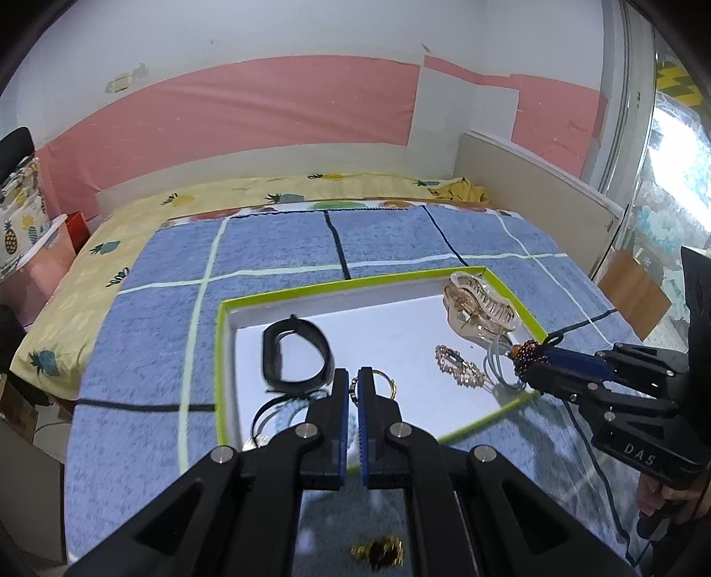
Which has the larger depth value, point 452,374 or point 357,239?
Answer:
Point 357,239.
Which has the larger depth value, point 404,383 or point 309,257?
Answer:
Point 309,257.
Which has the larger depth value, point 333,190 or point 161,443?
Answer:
Point 333,190.
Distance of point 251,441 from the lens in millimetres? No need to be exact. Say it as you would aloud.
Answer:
One hundred sixty millimetres.
